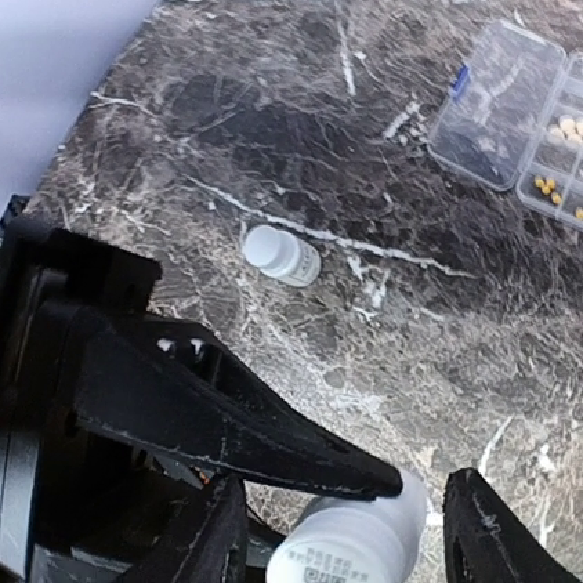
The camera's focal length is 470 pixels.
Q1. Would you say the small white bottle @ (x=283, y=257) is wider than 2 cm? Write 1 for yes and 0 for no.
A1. 1

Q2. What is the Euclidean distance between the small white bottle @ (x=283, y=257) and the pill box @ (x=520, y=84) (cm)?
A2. The distance is about 22.0 cm.

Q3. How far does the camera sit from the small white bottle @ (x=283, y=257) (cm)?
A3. The small white bottle @ (x=283, y=257) sits about 31.3 cm away.

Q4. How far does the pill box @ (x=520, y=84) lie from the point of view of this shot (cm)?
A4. About 33.2 cm from the camera.

